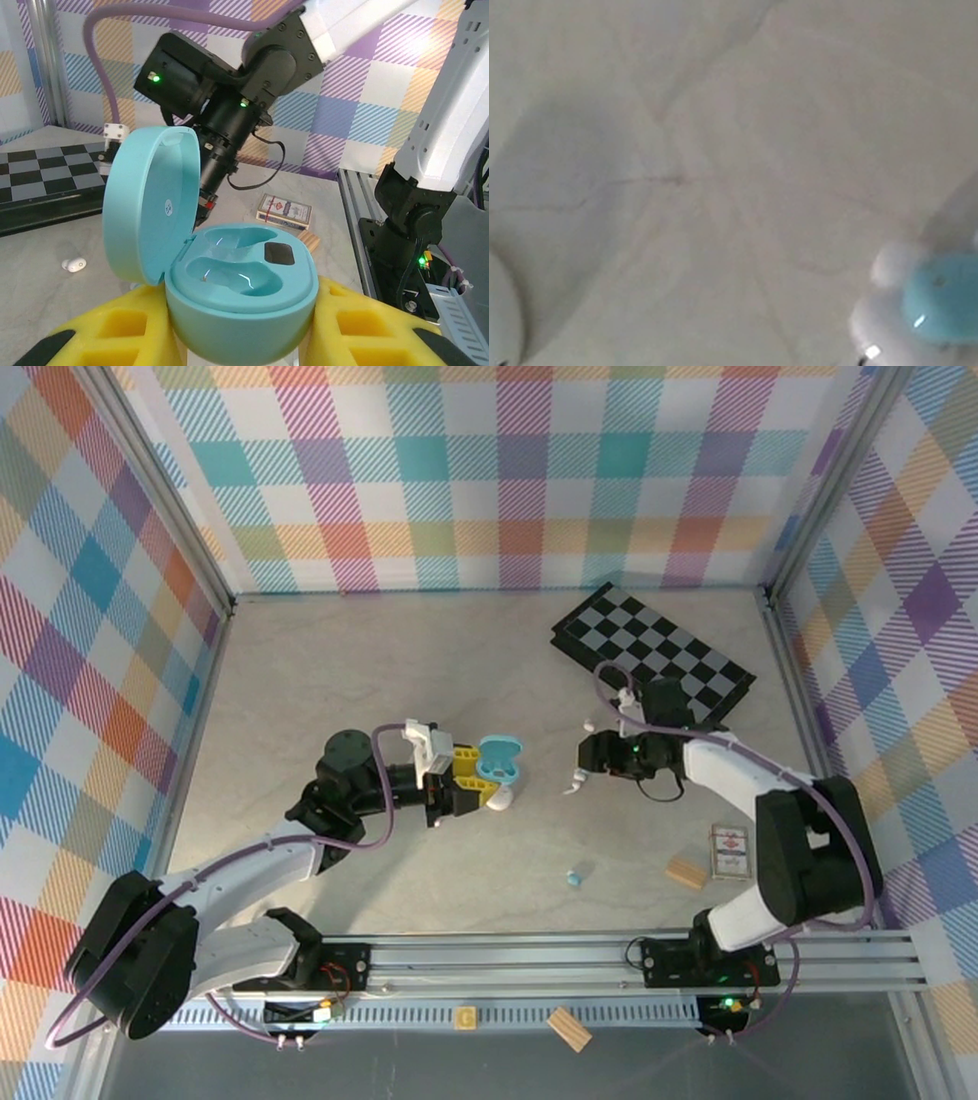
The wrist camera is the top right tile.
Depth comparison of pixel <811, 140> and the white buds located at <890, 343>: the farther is pixel <811, 140>.
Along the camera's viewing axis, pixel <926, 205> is 14 cm out.
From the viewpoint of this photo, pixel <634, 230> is 19 cm away.
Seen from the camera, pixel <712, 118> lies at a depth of 17 cm.
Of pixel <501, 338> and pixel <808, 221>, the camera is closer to pixel <808, 221>.
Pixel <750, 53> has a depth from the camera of 17 cm.
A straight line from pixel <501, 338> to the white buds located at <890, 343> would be 12 cm long.
